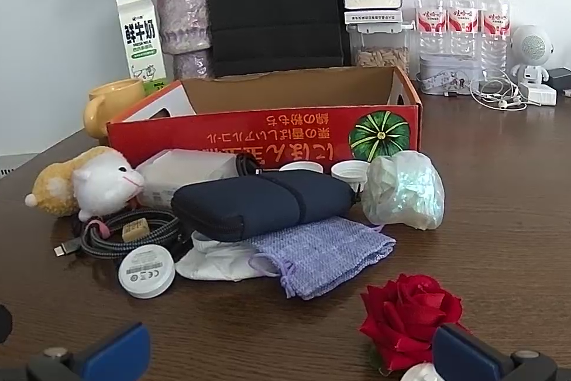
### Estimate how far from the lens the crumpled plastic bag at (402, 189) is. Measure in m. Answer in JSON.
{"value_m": 0.300}

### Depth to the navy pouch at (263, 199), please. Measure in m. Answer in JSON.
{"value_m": 0.288}

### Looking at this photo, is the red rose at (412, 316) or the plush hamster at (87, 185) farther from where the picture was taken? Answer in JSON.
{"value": "plush hamster"}

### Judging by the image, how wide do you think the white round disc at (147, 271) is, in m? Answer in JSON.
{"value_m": 0.041}

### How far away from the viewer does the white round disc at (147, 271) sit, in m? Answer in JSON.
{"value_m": 0.287}

